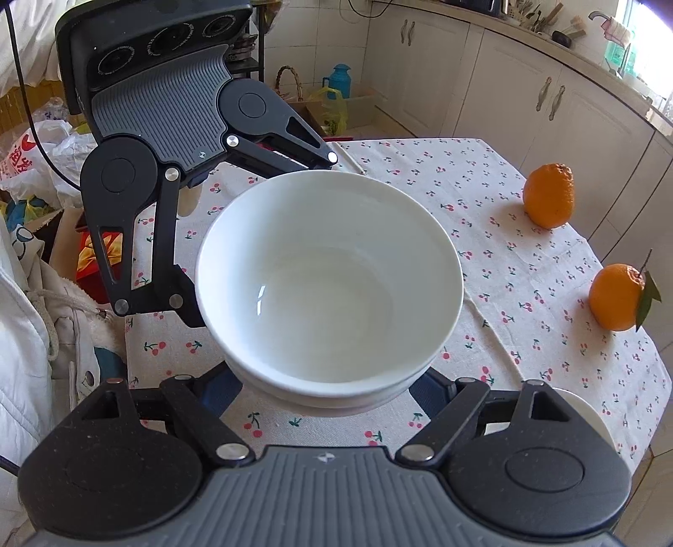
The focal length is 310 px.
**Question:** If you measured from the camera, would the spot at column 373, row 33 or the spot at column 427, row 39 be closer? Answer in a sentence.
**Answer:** The spot at column 427, row 39 is the nearer one.

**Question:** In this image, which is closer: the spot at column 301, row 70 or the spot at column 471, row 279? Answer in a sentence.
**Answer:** That's the spot at column 471, row 279.

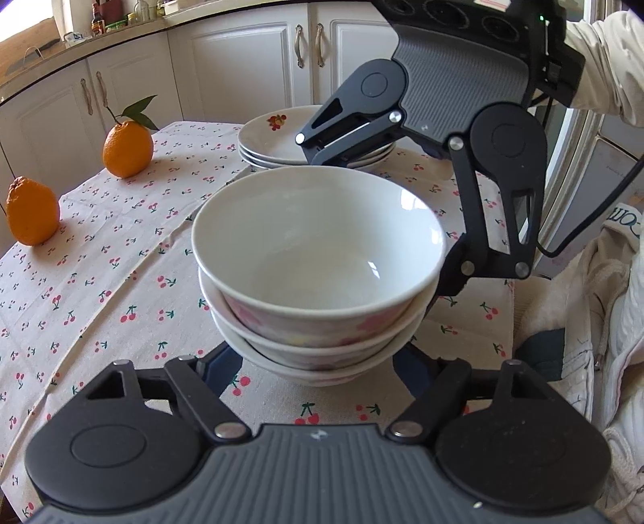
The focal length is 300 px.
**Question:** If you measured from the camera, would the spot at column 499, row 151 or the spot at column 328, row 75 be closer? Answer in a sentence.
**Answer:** The spot at column 499, row 151 is the nearer one.

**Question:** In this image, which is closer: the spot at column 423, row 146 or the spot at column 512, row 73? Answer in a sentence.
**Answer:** That's the spot at column 512, row 73.

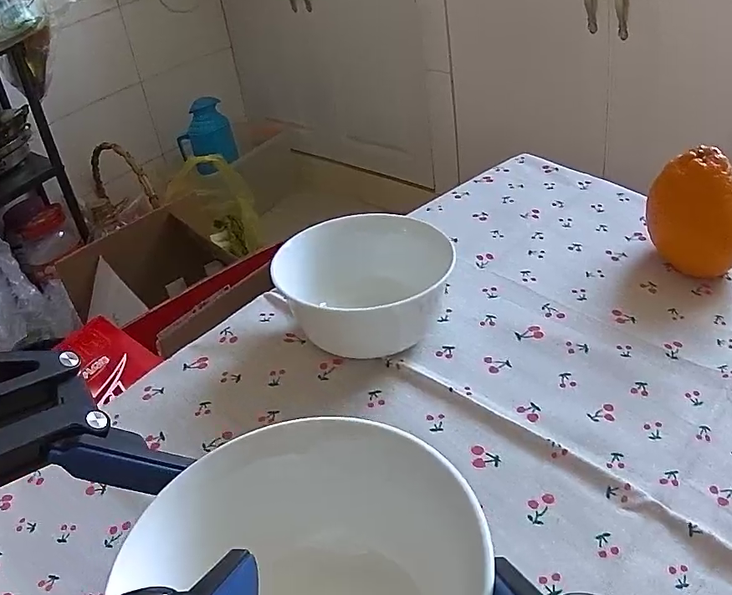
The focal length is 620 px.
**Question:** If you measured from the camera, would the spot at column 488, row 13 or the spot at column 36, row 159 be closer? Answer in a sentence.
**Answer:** The spot at column 488, row 13 is the nearer one.

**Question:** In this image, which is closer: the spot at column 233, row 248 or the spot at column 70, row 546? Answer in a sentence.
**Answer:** That's the spot at column 70, row 546.

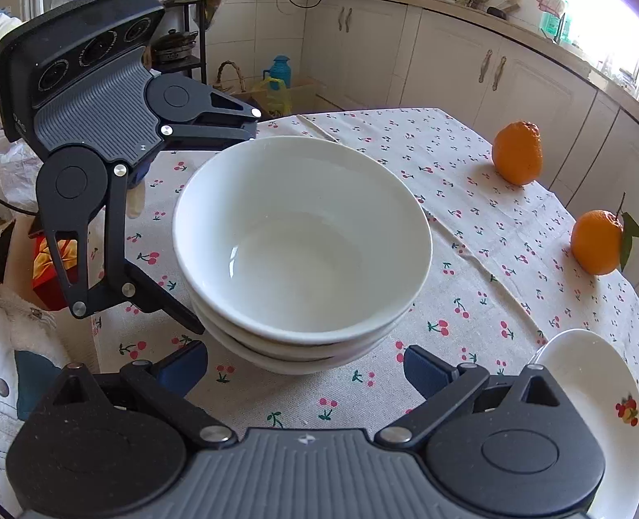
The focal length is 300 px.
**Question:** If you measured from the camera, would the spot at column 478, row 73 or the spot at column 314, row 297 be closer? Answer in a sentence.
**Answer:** The spot at column 314, row 297 is the nearer one.

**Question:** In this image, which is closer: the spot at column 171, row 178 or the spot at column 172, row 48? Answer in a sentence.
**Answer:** That's the spot at column 171, row 178.

